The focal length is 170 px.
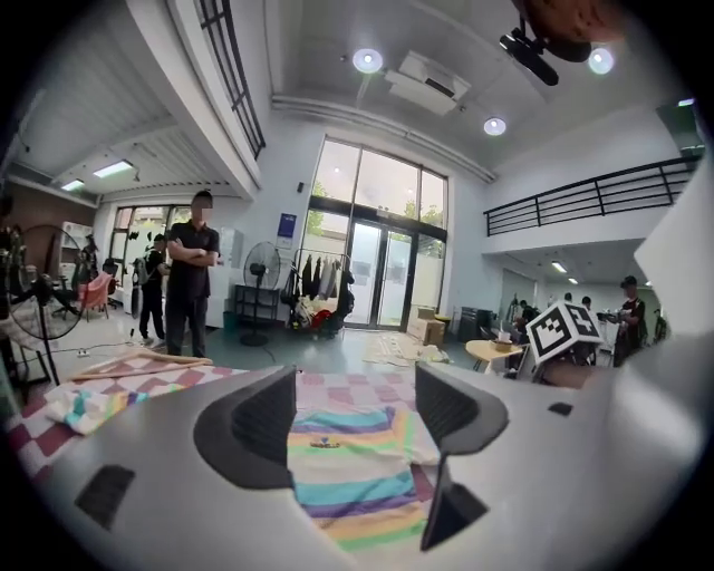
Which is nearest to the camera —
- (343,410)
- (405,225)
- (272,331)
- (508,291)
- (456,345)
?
(343,410)

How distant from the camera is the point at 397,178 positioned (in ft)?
12.49

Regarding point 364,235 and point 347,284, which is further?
point 364,235

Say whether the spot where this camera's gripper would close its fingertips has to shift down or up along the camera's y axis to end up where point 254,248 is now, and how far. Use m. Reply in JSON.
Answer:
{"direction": "up", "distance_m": 0.559}

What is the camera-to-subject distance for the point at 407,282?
3.94 metres

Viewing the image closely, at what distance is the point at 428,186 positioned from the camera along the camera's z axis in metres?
4.07

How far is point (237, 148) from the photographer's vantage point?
1615 millimetres

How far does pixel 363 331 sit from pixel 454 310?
93.33 inches

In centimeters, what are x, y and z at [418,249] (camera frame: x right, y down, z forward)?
(152.7, -87.0, 400.9)

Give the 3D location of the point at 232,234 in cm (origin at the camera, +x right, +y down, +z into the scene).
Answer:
(-212.3, -84.0, 241.6)

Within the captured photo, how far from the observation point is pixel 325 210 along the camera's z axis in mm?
3361

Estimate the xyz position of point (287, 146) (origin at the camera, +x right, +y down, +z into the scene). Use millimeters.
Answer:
(-1504, -2948, 2850)

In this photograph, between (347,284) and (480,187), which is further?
(480,187)

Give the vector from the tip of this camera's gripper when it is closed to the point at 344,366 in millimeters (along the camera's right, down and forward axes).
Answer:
(-176, 976, 1863)

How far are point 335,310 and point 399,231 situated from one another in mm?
2385

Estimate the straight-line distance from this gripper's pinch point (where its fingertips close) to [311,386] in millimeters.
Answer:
422

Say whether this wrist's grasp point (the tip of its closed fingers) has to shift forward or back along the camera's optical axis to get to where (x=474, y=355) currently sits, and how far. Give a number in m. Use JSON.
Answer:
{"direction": "forward", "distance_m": 0.747}

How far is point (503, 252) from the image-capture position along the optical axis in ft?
11.66

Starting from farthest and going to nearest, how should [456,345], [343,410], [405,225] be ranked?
[405,225], [456,345], [343,410]

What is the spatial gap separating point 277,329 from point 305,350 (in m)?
0.96

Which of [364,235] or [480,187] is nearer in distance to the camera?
[364,235]

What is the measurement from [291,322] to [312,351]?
0.82 m

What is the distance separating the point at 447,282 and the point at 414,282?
891 millimetres

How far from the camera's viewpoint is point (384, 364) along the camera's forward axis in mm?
2161

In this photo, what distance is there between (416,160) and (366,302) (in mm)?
3987

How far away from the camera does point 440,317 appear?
3650 millimetres

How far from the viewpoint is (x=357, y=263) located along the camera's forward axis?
11.972 feet
